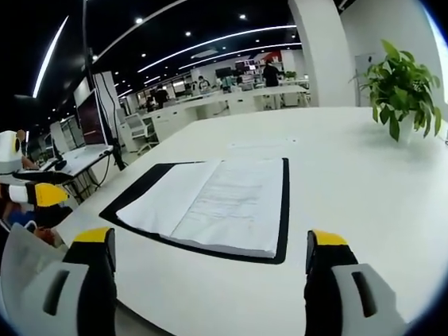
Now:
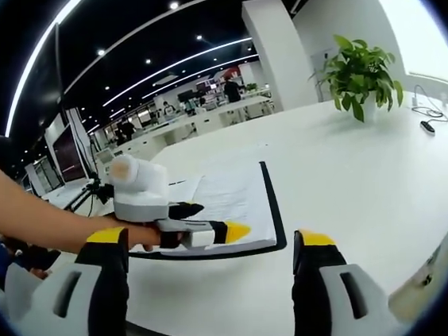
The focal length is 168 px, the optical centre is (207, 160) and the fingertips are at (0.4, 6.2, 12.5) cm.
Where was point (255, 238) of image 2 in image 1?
[255, 246]
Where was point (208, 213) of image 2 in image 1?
[216, 204]
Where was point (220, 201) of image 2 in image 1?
[232, 193]
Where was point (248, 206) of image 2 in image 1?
[258, 207]
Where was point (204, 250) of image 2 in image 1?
[204, 244]
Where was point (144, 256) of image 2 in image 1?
[144, 234]
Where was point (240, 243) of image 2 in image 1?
[239, 247]
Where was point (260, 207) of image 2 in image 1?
[269, 211]
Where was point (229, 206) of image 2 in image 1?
[240, 201]
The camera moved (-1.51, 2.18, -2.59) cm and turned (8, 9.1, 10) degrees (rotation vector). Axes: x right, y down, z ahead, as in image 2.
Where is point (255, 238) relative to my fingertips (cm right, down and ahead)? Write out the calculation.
Match in image 1: (255, 246)
Lens distortion: significant, but it mostly cancels in the depth
Corrected for the turn = (255, 246) rotated by (-8, -9.1, -10) degrees = (247, 266)
Shift in y = 266 - 238 = 28 px
Pixels from centre = 266 - 160 = 106 px
Depth = (focal length · move down - pixels from centre · move ahead) / shift = (168 · 2.18 - 106 · (-2.59)) / 28 = (366.24 - (-274.54)) / 28 = 640.78 / 28 = 22.9 cm
Right of the camera ≈ 7.3 cm
Down from the camera ≈ 11.8 cm
Offset = (right, down, depth) - fingertips = (7.3, 11.8, 22.9) - (0.4, 6.2, 12.5) = (6.9, 5.6, 10.4) cm
Between the fingers? no
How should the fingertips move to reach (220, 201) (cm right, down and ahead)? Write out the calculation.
Match in image 1: (232, 193)
Lens distortion: small
Corrected for the turn = (232, 193) rotated by (-8, -9.1, -10) degrees = (213, 215)
Shift in y = 215 - 201 = 14 px
Pixels from centre = 215 - 160 = 55 px
Depth = (focal length · move down - pixels from centre · move ahead) / shift = (168 · 2.18 - 55 · (-2.59)) / 14 = (366.24 - (-142.45)) / 14 = 508.69 / 14 = 36.3 cm
Right of the camera = (x - centre x) · depth / focal length = (220 - 207) · 36.3 / 168 = 2.8 cm
Down from the camera = (y - centre y) · depth / focal length = (201 - 160) · 36.3 / 168 = 8.9 cm
Offset = (right, down, depth) - fingertips = (2.8, 8.9, 36.3) - (0.4, 6.2, 12.5) = (2.4, 2.7, 23.8) cm
Between the fingers? no
